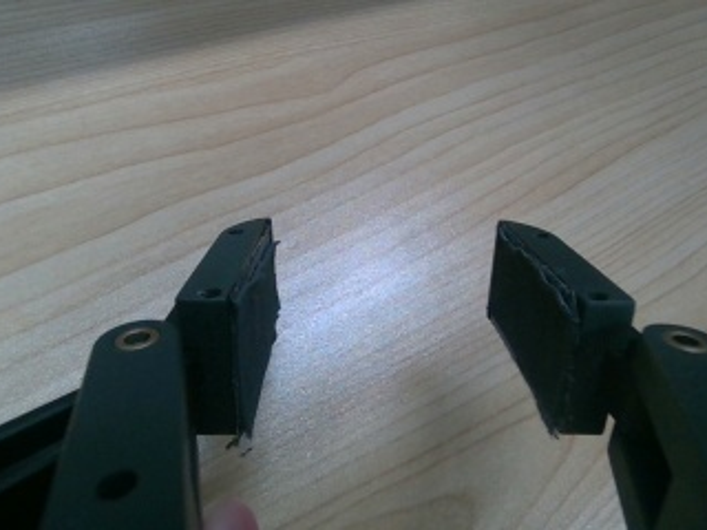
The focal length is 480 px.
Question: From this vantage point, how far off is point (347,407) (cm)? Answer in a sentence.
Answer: I'd say 11.2 centimeters.

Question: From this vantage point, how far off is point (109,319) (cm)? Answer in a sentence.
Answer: I'd say 11.0 centimeters.

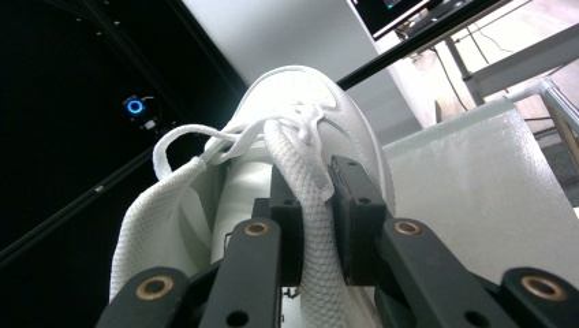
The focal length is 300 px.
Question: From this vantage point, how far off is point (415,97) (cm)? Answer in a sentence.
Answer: I'd say 176.3 centimeters.

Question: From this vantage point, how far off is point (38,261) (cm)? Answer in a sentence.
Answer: I'd say 93.8 centimeters.

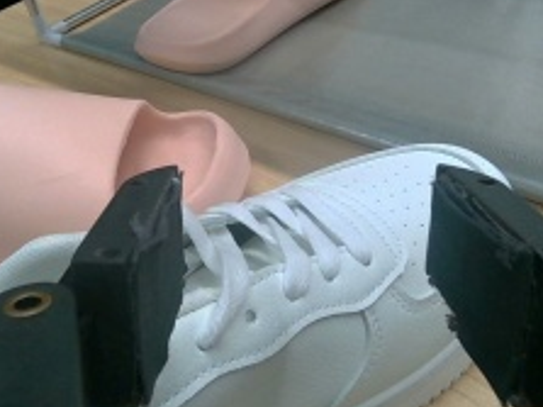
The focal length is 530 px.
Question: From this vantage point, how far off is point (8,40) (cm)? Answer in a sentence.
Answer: I'd say 48.2 centimeters.

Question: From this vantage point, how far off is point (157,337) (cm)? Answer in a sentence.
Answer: I'd say 8.0 centimeters.

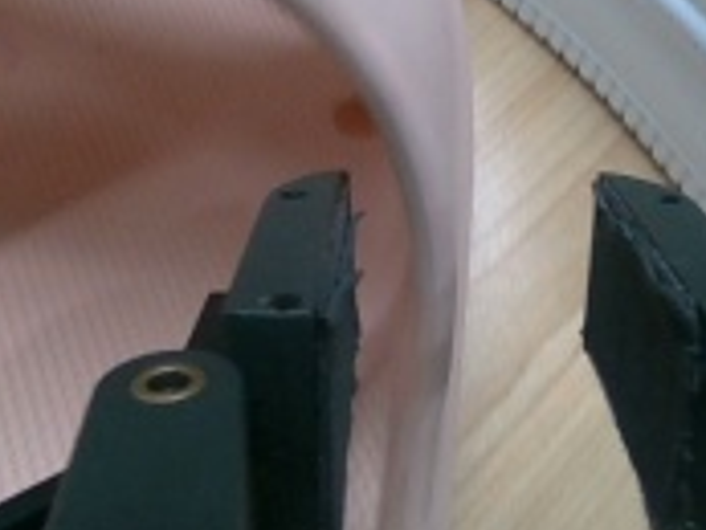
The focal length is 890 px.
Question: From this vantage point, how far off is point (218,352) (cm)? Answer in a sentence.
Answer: I'd say 8.0 centimeters.

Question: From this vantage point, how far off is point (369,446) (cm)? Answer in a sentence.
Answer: I'd say 14.2 centimeters.

